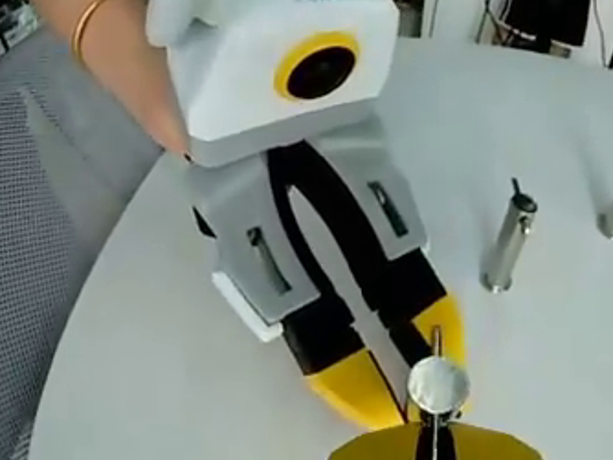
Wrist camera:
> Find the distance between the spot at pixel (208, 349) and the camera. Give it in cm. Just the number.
20
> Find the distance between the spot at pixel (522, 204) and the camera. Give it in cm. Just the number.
15
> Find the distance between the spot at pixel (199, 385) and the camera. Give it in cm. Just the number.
18
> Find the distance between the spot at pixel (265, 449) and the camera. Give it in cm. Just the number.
16
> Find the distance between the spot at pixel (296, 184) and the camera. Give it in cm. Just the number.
17
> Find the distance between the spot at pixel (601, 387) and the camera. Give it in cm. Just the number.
14
